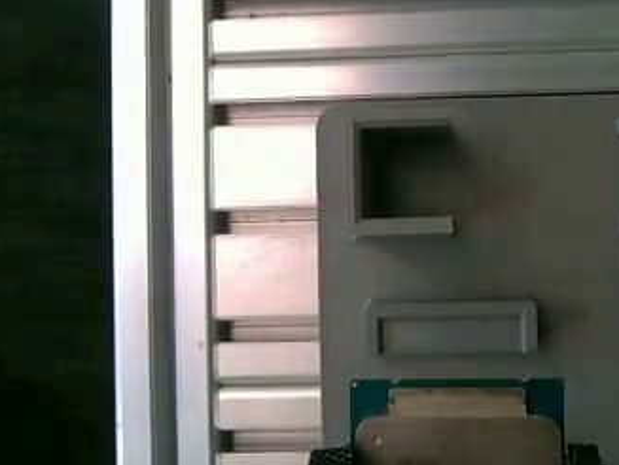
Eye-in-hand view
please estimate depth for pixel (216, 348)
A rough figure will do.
About 0.29 meters from the camera.
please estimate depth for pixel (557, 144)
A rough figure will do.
About 0.26 meters from the camera.
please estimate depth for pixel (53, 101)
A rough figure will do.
About 1.19 meters from the camera.
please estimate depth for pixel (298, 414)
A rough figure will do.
About 0.28 meters from the camera.
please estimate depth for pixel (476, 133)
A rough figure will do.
About 0.26 meters from the camera.
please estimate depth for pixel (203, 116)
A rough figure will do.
About 0.28 meters from the camera.
